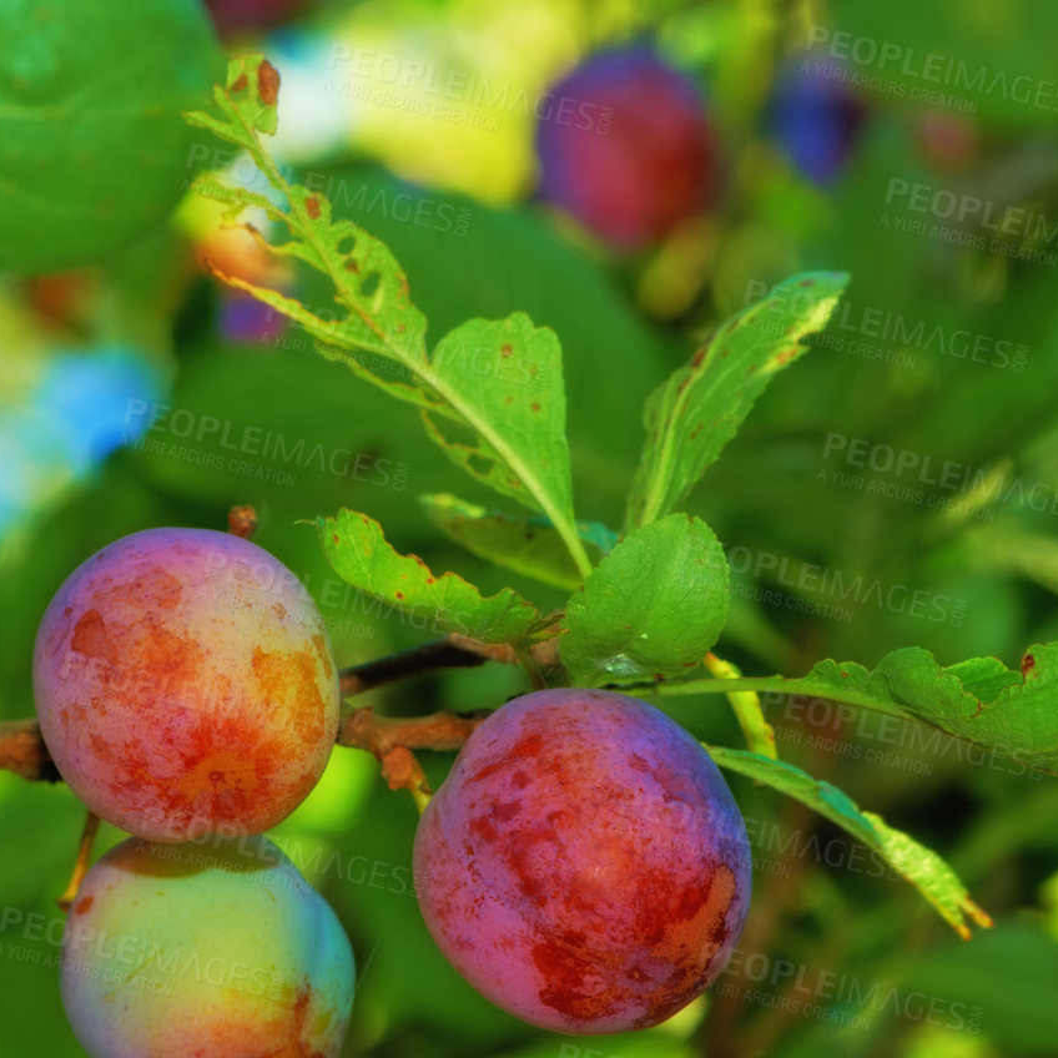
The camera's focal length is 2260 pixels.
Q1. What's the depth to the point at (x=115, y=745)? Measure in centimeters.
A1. 23.8

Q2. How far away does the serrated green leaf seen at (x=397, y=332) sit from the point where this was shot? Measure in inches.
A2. 10.3

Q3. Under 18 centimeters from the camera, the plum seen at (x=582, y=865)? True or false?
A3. false

